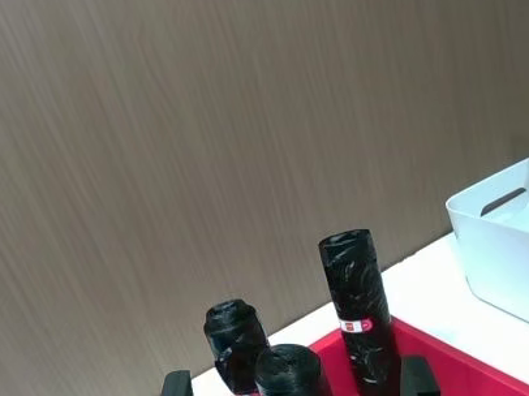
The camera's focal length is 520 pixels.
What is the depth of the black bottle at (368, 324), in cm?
45.8
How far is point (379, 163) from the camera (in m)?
0.67
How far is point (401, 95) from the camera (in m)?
0.66
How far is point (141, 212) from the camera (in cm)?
53.7
